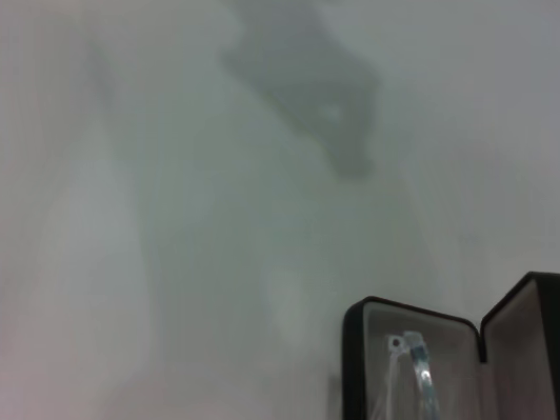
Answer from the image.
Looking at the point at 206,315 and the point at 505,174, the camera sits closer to the point at 206,315.
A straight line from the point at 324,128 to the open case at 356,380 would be 13 cm long.
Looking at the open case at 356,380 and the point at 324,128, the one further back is the point at 324,128.
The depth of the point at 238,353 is 25 cm.
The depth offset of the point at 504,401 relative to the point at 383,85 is -10 cm.
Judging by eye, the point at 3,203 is 23 cm from the camera.
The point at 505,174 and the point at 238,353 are 21 cm apart.
